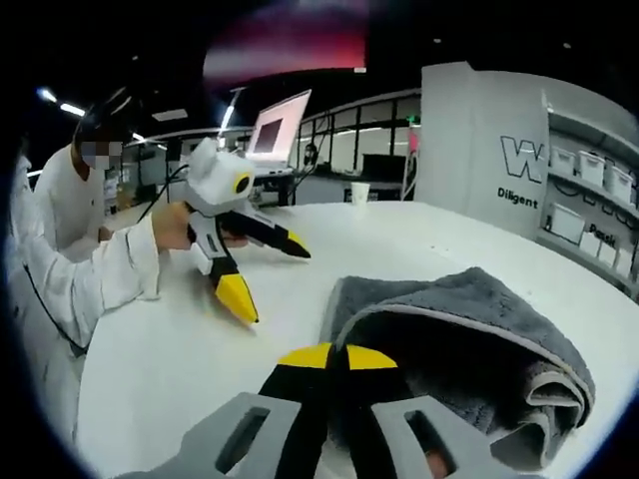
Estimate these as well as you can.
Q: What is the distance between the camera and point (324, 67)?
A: ~43.0 centimetres
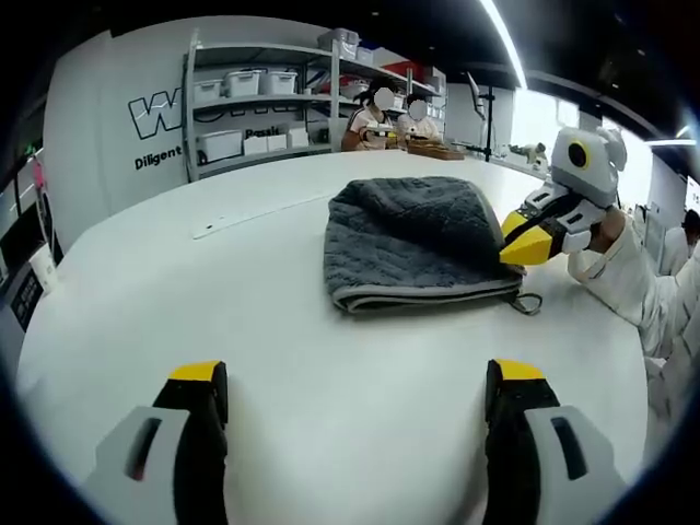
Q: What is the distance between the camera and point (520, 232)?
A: ~16.1 centimetres
